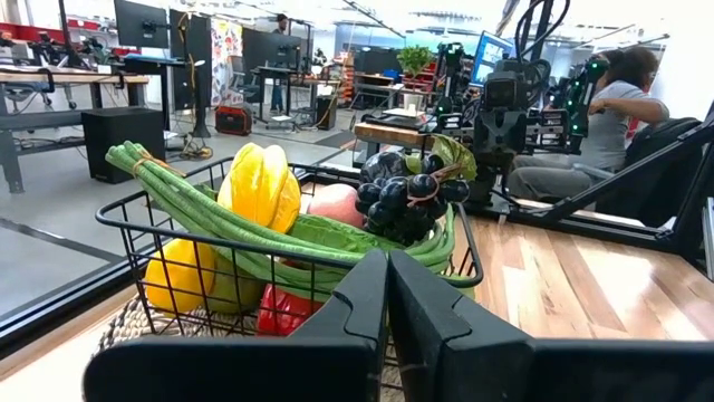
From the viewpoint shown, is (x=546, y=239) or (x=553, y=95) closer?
(x=553, y=95)

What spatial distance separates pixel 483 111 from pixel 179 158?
400.6cm

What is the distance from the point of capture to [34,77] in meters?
2.65

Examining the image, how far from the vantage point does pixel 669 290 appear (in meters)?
0.53

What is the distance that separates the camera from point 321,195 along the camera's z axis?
1.347 feet

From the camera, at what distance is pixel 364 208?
1.013 ft

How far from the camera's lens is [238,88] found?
531.9 cm

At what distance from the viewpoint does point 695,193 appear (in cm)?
62.3

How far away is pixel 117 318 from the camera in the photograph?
13.42 inches

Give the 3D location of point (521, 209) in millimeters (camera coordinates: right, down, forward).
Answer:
(332, 11, 737)

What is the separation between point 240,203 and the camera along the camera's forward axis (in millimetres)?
302

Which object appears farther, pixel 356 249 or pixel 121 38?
pixel 121 38

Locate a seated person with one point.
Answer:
(625, 112)

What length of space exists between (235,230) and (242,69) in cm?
564.1

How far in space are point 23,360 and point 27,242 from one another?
2.35 metres

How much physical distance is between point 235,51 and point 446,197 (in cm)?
571.9

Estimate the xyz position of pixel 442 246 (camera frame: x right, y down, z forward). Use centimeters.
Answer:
(6.4, 3.3, 28.1)

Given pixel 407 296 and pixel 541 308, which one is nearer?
pixel 407 296
